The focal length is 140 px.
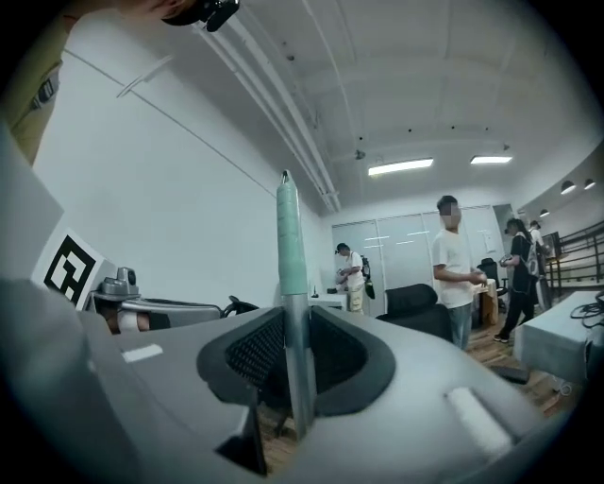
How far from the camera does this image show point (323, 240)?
11.741ft

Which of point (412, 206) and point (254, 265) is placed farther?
point (412, 206)

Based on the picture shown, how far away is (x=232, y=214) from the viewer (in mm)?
1145

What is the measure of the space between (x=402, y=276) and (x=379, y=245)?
84.7 centimetres

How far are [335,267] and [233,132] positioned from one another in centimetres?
316.7

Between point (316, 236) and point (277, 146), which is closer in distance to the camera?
point (277, 146)

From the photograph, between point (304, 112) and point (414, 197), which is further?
point (414, 197)

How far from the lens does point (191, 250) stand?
0.78 meters

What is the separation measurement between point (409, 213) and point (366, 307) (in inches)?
93.10

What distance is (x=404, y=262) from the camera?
105.52 inches

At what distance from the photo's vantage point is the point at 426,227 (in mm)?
2607

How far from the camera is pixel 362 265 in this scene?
2627 millimetres

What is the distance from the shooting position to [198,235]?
2.771 ft

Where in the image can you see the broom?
[291,236]

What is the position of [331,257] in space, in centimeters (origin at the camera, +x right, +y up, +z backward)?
(78.2, -48.3, -338.2)

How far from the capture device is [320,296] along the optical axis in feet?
8.15

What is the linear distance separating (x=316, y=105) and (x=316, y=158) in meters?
1.06

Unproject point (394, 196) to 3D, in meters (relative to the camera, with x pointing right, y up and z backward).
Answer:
(2.324, 1.006, -3.034)
